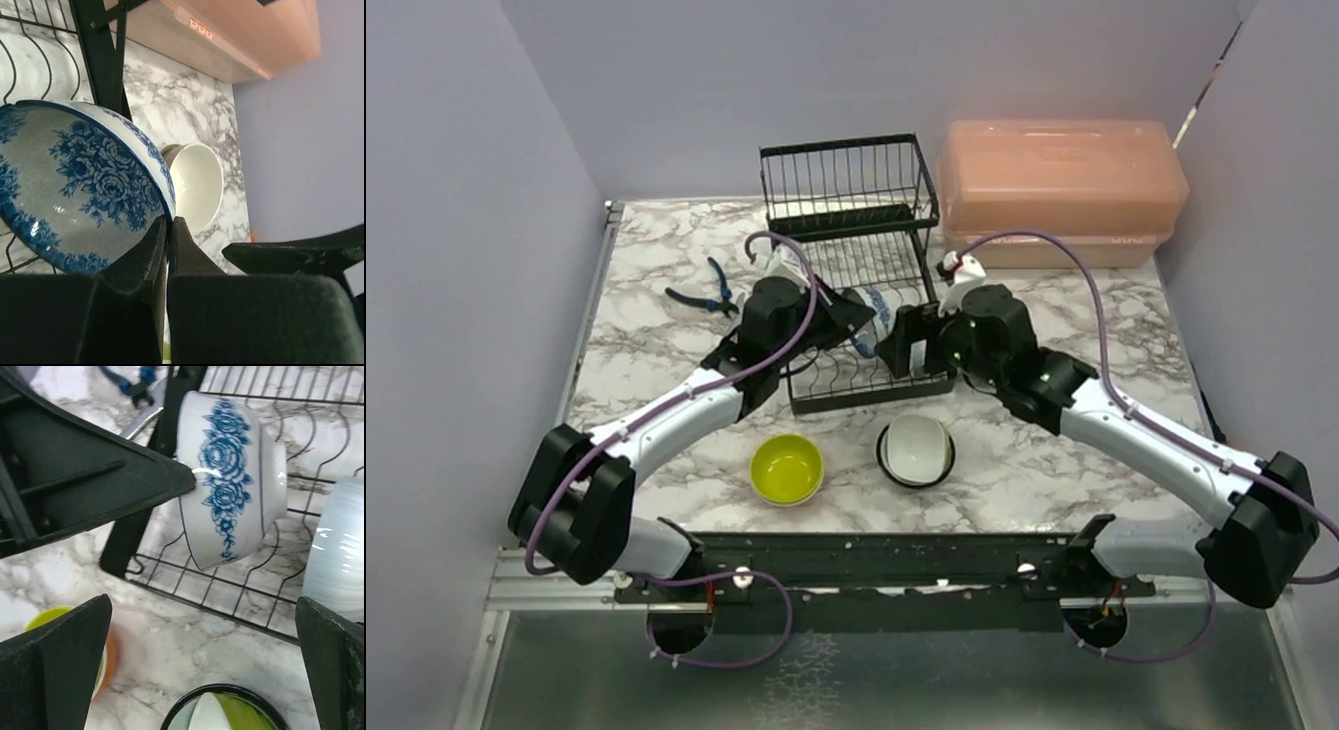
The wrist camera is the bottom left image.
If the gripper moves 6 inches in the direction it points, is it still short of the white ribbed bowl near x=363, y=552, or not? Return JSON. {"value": false}
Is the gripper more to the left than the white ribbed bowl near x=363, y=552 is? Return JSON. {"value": true}
